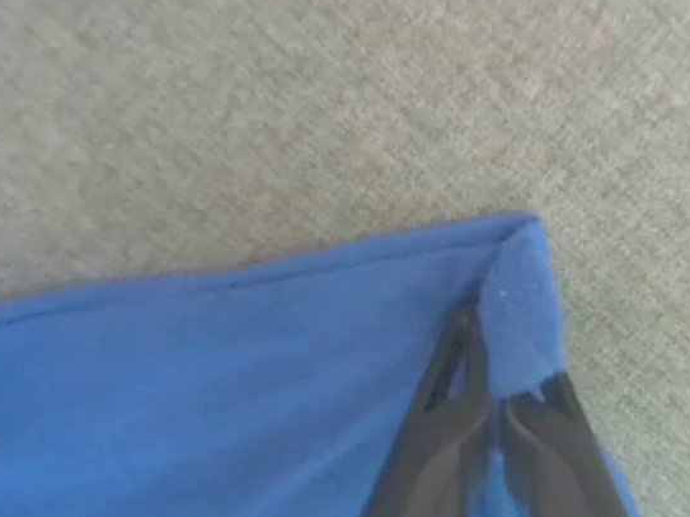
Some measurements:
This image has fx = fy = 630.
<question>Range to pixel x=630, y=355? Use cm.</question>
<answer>Roughly 9.5cm.</answer>
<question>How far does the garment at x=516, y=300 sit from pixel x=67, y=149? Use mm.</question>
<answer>That's roughly 66mm.</answer>
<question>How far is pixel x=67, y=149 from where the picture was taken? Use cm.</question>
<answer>Pixel x=67, y=149 sits about 9.5cm away.</answer>
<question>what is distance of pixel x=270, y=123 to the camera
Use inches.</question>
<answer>Close to 3.6in.</answer>
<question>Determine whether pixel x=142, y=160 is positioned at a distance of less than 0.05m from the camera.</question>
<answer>No.</answer>
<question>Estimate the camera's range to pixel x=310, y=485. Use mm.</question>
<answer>Roughly 98mm.</answer>
